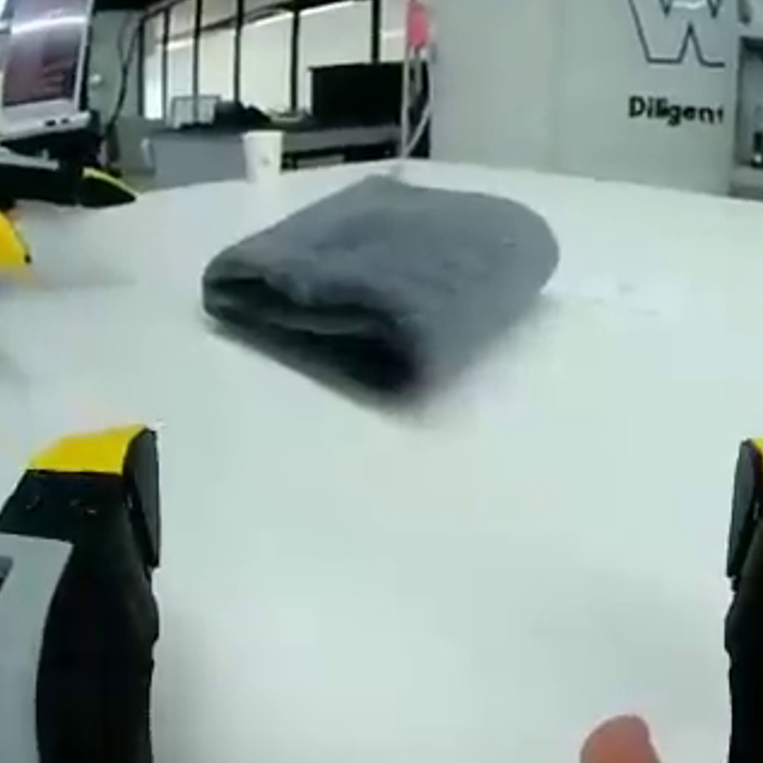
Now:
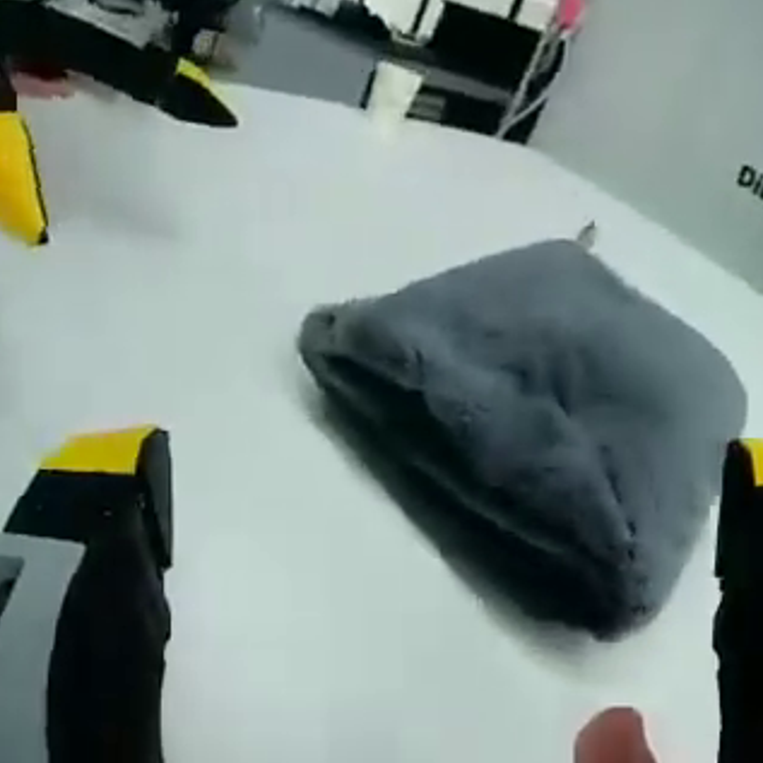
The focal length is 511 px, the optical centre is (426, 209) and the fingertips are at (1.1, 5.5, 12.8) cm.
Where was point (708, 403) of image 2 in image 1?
[485, 223]
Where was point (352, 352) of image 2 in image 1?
[221, 274]
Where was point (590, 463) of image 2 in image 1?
[361, 267]
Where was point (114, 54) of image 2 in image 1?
[40, 179]
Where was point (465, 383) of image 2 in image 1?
[287, 261]
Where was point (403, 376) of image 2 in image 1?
[250, 273]
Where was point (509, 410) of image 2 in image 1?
[313, 263]
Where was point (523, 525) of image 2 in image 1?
[339, 323]
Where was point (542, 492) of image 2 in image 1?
[338, 296]
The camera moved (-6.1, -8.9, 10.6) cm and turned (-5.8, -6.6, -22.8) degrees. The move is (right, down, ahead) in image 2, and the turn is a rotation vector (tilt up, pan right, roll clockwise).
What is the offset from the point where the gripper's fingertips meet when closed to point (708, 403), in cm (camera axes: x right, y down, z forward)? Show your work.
In image 1: (485, 223)
Lens distortion: too large to triangulate
Depth by eye ≈ 17.2 cm
Right of the camera ≈ 11.3 cm
Down from the camera ≈ 7.8 cm
From the fingertips = (right, down, depth) - fingertips = (11.3, 7.8, 17.2) - (1.1, 5.5, 12.8) = (10.2, 2.3, 4.4) cm
Would the fingertips close on that exact spot? no
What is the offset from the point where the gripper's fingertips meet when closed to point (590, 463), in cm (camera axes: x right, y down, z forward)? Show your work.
In image 1: (361, 267)
Lens distortion: too large to triangulate
Depth by eye ≈ 14.5 cm
Right of the camera ≈ 5.3 cm
Down from the camera ≈ 8.3 cm
From the fingertips = (right, down, depth) - fingertips = (5.3, 8.3, 14.5) - (1.1, 5.5, 12.8) = (4.2, 2.8, 1.7) cm
Would the fingertips close on that exact spot? no
